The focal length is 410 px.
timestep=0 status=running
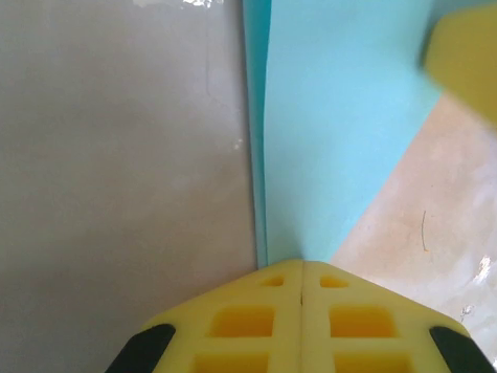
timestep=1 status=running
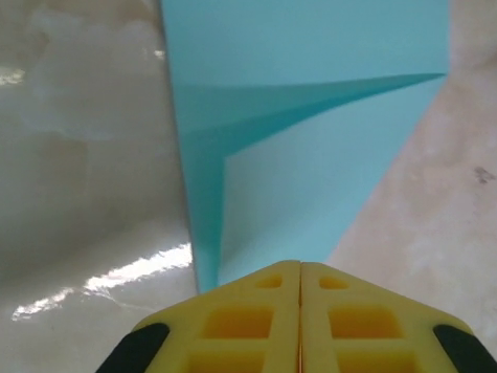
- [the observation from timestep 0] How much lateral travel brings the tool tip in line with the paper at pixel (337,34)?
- Right: 0.6 cm.
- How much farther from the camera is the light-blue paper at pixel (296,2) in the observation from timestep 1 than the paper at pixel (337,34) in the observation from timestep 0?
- 4.0 cm.
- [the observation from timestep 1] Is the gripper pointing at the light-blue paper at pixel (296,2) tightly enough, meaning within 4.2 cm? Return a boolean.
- False
